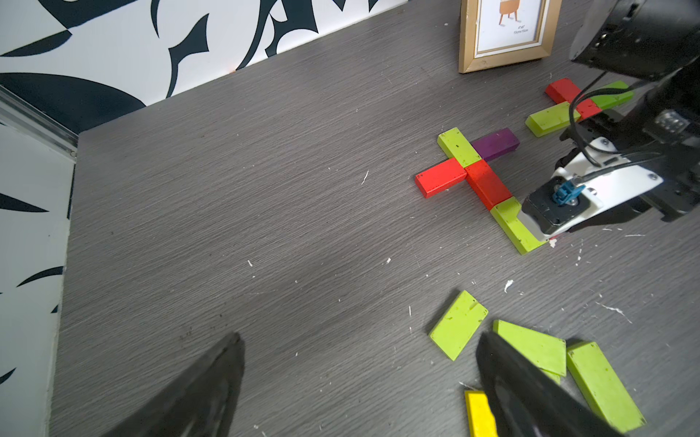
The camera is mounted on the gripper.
Guess how far the surface at (408, 122) is from the lens.
=> 38.1 centimeters
Guess how far the surface at (416, 208) is from the lens.
=> 31.9 centimeters
Guess how far the surface at (99, 415) is from the lens.
=> 26.1 centimeters
Guess how far the surface at (342, 211) is from the lens.
=> 32.9 centimeters
Guess how far the surface at (285, 314) is from the lens.
=> 28.3 centimeters
Guess how far the surface at (441, 38) is from the lens.
=> 46.1 centimeters
The surface at (203, 362) is how far from the surface at (342, 211)?
=> 25.8 centimeters
